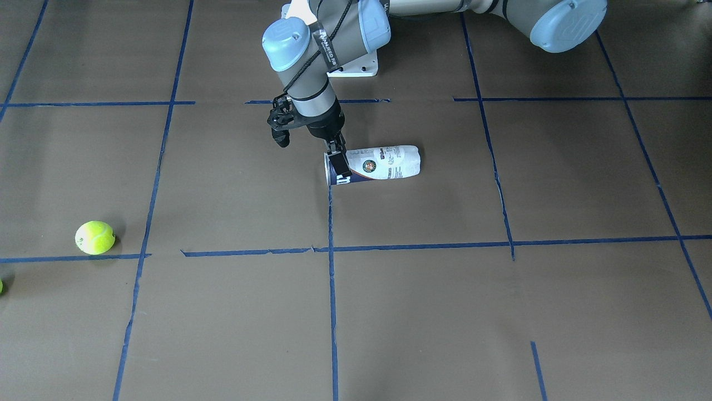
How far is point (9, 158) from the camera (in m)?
0.88
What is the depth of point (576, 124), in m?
1.01
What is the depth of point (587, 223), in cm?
88.4
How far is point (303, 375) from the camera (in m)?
0.73
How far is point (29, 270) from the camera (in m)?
0.78
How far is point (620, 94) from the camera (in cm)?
105.6
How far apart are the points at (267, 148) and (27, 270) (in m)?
0.55
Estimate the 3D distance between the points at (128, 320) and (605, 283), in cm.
99.1
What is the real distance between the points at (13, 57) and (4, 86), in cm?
9.5
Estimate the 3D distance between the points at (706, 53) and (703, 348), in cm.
87.3
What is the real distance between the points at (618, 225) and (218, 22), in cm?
116.3
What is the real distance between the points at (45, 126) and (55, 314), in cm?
46.5
